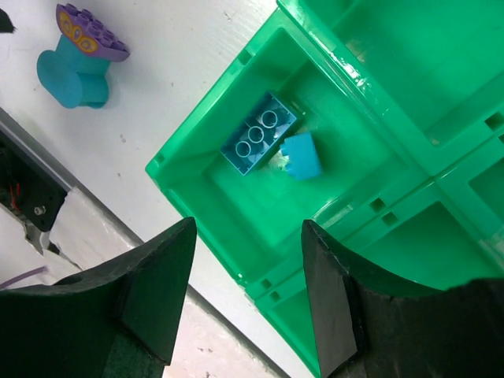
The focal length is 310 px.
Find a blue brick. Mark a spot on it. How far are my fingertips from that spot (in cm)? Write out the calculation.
Where the fingertips would meet: at (246, 225), depth ≈ 14.9 cm
Blue brick: at (259, 142), depth ≈ 24.2 cm
Ahead = object depth - fingertip depth = 24.2 - 14.9 = 9.3 cm
Right of the fingertips ≈ 0.6 cm
Down from the fingertips ≈ -5.4 cm
Total distance = sqrt(ahead^2 + right^2 + down^2) = sqrt(9.3^2 + 0.6^2 + (-5.4)^2) = 10.8 cm
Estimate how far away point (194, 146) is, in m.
0.22
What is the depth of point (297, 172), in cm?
22.7
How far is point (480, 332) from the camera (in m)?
0.03
